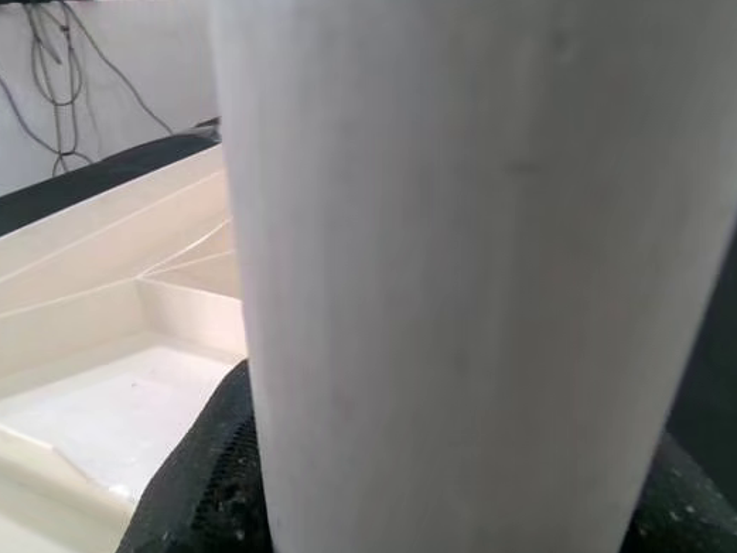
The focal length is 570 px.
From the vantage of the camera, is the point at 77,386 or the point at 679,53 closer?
the point at 679,53

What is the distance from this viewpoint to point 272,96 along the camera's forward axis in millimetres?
48

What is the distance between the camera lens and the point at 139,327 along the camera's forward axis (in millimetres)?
298

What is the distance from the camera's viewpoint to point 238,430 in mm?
67

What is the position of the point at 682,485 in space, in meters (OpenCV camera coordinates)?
(0.035, 0.023, 0.063)

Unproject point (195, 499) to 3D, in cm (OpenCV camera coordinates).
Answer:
(-1.8, 2.4, 5.9)

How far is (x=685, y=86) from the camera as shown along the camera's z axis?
4.4 centimetres

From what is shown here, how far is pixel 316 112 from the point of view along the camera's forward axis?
0.152ft

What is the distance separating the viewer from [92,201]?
0.37 meters

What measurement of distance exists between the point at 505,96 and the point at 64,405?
25.7 centimetres

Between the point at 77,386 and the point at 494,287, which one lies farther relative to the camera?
the point at 77,386

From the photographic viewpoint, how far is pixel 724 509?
62 millimetres

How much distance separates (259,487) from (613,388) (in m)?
0.04

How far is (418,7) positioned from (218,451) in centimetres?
5.0

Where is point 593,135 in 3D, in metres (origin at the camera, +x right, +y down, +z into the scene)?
(0.017, -0.011, 0.044)

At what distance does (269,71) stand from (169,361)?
0.829 ft

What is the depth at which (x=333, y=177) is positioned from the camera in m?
0.05

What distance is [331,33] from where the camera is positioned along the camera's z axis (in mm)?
43

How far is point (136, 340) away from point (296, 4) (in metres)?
0.28
